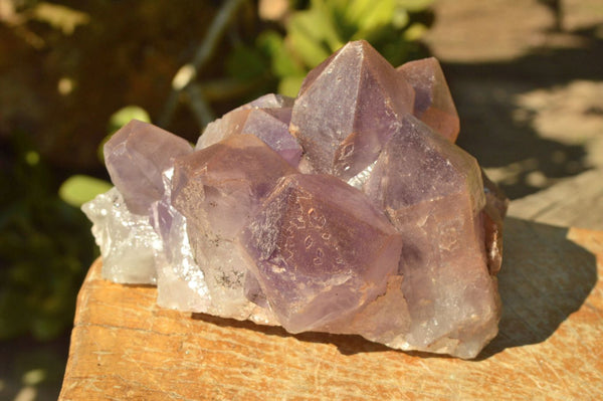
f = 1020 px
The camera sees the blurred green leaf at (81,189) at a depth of 48.5 centimetres.
